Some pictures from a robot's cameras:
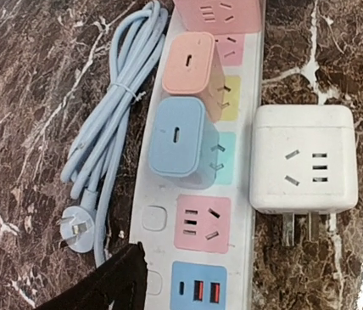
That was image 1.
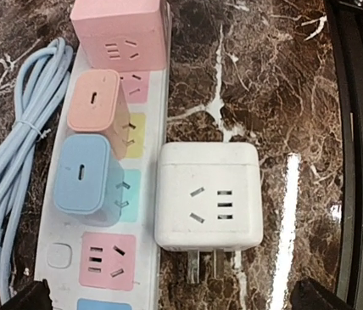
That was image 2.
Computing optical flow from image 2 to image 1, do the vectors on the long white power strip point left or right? right
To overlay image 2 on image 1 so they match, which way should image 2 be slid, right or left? right
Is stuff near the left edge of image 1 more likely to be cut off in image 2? yes
